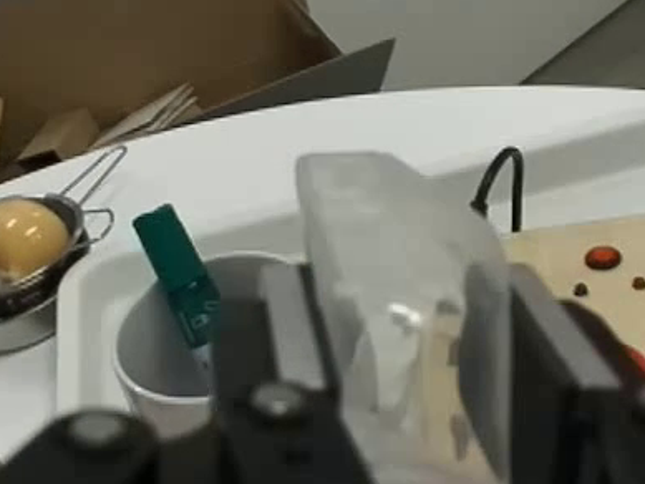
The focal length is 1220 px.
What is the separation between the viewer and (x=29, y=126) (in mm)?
1074

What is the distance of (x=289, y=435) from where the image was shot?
12.4cm

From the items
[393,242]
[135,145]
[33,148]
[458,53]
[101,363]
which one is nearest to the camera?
[393,242]

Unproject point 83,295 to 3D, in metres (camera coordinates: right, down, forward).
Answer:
(-0.124, 0.028, 0.620)

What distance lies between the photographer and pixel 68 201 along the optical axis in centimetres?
68.6

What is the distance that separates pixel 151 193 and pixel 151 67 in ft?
1.228

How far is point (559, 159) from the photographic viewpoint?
2.041ft

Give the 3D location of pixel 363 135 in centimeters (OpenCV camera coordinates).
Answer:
(2.3, -6.4, 73.1)

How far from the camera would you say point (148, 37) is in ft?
3.517

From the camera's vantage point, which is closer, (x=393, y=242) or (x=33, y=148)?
(x=393, y=242)

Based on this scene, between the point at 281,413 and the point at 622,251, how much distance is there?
42.9 cm

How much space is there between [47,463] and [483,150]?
58.6cm

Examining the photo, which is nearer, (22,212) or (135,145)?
(22,212)

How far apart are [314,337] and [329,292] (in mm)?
14

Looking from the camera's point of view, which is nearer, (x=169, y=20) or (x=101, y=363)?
(x=101, y=363)

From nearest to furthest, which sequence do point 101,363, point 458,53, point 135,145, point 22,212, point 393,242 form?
point 393,242 < point 101,363 < point 22,212 < point 135,145 < point 458,53

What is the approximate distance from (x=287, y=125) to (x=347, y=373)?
61.5 cm

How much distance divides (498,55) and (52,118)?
1.265 m

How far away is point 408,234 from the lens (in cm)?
17.7

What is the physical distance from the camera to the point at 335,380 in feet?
0.480

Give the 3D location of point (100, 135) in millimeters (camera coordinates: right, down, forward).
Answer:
(-201, -97, 1084)

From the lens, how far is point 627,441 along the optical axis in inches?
5.15

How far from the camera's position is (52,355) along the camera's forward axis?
62.9 centimetres
